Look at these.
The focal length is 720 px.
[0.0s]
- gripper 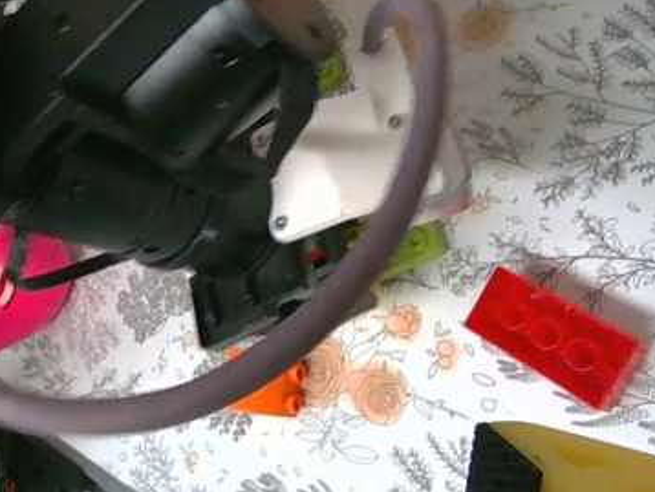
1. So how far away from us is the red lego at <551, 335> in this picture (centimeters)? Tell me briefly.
I'd estimate 29.1 cm.
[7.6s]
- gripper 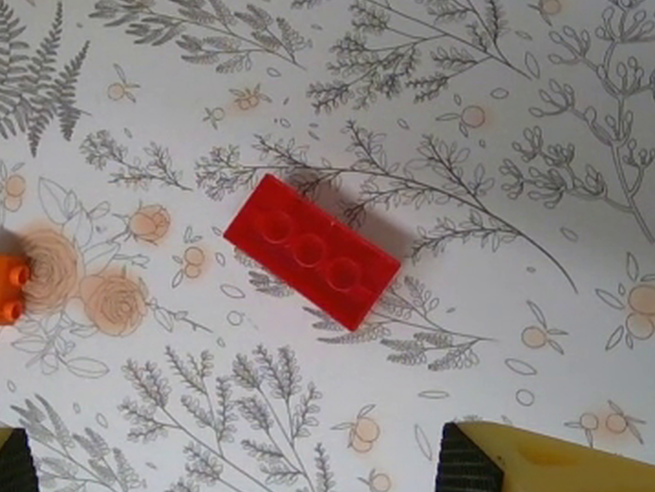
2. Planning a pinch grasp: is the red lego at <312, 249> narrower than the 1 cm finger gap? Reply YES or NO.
NO
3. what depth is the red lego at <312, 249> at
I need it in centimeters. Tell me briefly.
That's 27.6 cm.
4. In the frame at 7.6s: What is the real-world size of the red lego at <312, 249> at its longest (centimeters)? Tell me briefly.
It's 6.4 cm long.
